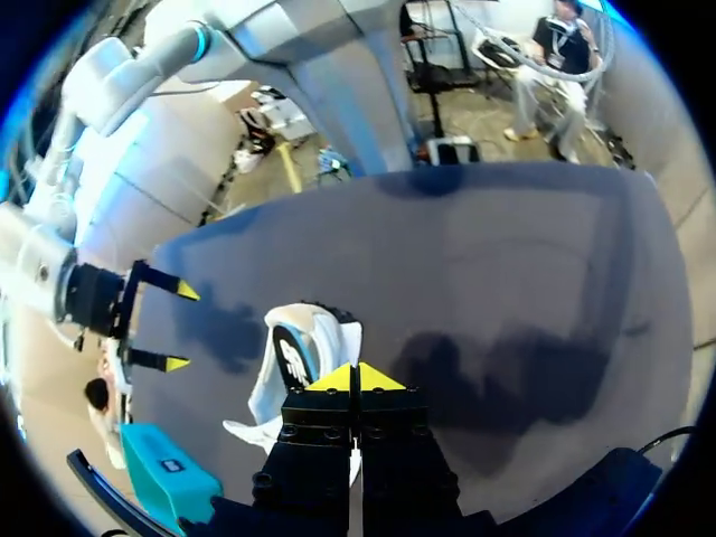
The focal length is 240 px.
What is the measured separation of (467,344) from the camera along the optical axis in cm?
25.8

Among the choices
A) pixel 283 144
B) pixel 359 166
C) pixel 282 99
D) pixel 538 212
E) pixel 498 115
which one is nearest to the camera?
pixel 538 212

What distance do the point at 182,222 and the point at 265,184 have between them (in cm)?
89.8

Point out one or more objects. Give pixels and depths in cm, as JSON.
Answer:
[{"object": "shoe", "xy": [294, 355], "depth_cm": 22.3}]

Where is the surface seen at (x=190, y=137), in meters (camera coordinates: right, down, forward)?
(-1.692, -1.402, 1.670)

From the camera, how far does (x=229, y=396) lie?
35.3 cm

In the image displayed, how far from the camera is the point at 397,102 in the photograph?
0.552 m

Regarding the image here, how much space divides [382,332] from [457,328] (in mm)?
97

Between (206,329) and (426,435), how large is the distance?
51.6 cm

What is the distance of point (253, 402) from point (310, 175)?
5.744 ft

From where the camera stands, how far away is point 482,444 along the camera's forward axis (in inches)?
7.93

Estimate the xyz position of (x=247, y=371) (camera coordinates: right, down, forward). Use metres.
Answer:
(-0.189, 0.171, 0.357)

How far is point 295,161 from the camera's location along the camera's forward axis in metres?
1.853

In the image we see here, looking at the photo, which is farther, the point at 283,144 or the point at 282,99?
the point at 283,144

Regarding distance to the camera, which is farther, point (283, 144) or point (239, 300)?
point (283, 144)

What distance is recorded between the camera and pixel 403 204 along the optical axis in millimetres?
362

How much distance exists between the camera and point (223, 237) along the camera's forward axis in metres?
0.524

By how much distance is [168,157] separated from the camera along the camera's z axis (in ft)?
4.820
